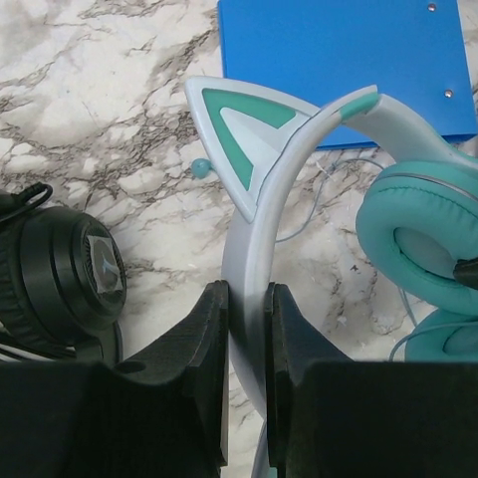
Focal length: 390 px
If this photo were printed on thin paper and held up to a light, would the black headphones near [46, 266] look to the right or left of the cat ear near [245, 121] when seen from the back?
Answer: right
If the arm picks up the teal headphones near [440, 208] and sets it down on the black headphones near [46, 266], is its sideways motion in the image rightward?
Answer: no
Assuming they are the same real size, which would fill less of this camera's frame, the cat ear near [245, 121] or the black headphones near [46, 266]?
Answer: the black headphones
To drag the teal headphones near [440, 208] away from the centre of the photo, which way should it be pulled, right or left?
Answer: right
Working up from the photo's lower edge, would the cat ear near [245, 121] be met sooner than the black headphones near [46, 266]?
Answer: no
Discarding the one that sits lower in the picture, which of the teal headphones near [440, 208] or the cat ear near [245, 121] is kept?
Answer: the cat ear
